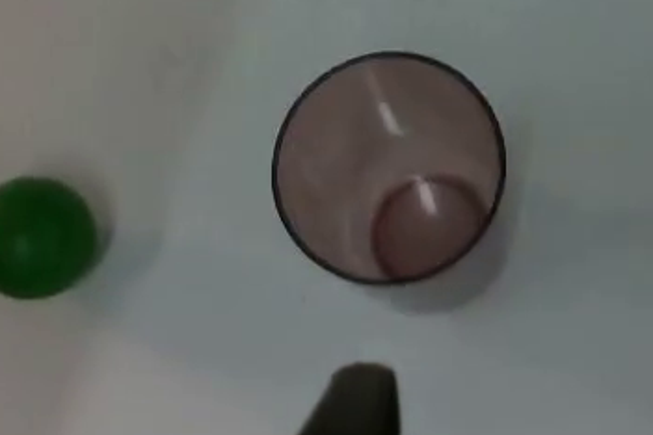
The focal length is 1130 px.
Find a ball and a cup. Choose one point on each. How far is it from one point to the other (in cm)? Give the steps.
Ball: pixel (32, 238), depth ≈ 39.9 cm
Cup: pixel (389, 168), depth ≈ 41.7 cm
Offset across the image ≈ 12.6 cm
Depth offset = 41.7 - 39.9 = 1.8 cm
Distance = √(offset across the image² + depth offset²) = √(12.6² + 1.8²) = 12.7 cm
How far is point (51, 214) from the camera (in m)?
0.403
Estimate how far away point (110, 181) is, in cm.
44.1
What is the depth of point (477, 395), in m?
0.401
